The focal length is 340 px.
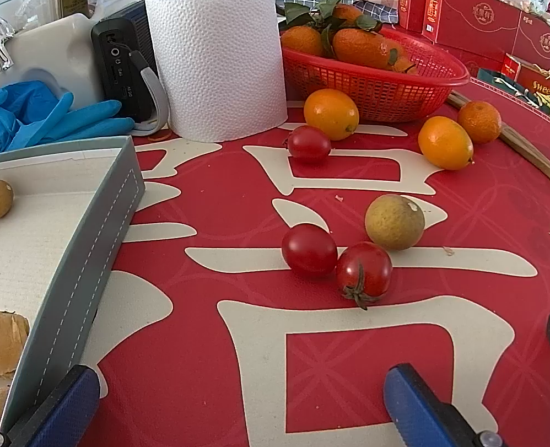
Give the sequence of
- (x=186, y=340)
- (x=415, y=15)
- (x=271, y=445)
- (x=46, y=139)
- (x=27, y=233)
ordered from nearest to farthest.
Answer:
(x=271, y=445) → (x=186, y=340) → (x=27, y=233) → (x=46, y=139) → (x=415, y=15)

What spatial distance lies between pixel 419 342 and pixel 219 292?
85 mm

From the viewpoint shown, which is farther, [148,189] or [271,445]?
[148,189]

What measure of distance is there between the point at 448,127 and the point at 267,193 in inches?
4.82

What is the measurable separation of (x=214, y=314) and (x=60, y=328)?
0.195ft

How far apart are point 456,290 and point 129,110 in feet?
0.79

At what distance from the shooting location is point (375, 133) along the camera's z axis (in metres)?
0.23

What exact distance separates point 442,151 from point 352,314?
0.410 feet

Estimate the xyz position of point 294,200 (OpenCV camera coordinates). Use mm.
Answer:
(10, -12, 176)

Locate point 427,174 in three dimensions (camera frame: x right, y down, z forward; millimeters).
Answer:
(97, -33, 199)

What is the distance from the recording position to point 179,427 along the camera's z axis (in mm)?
96

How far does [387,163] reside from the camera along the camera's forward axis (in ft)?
0.67

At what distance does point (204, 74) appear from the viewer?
0.603 feet

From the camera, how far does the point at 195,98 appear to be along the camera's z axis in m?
0.20

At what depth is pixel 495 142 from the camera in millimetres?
244

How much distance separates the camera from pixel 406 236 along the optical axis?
0.460 ft

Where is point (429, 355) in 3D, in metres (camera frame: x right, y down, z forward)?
(0.063, 0.049, 0.117)

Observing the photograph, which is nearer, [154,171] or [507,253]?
[507,253]

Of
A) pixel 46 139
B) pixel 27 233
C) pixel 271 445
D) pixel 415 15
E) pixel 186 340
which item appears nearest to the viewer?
pixel 271 445

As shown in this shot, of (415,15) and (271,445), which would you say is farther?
(415,15)

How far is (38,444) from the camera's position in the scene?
54mm

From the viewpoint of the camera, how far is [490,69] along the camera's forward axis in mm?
1147

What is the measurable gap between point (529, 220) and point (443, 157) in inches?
2.88
